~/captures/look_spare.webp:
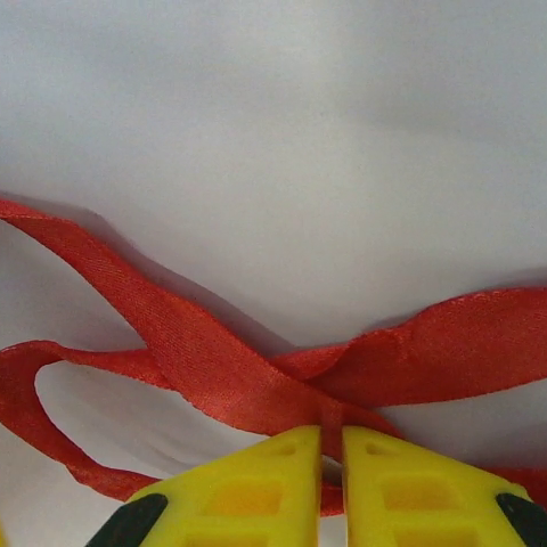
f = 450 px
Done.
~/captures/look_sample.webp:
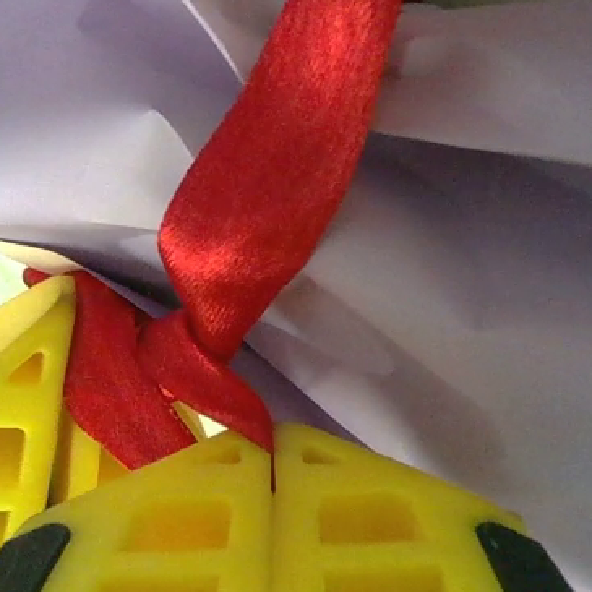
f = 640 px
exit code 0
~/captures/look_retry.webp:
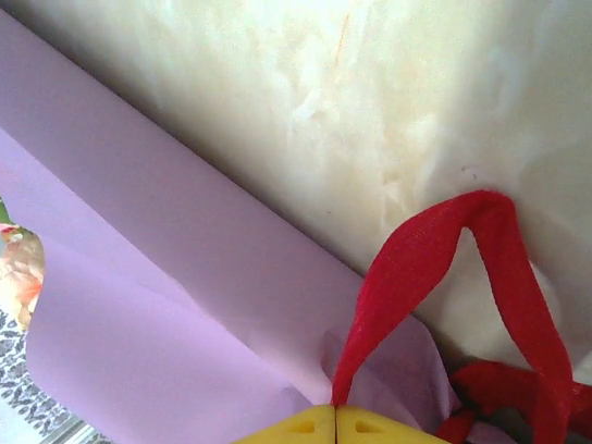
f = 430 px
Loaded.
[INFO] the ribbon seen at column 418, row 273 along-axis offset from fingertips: 0.6 inches
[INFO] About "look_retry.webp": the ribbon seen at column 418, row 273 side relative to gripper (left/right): right
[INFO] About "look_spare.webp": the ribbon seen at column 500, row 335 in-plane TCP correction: 1.2 inches right and 1.1 inches up
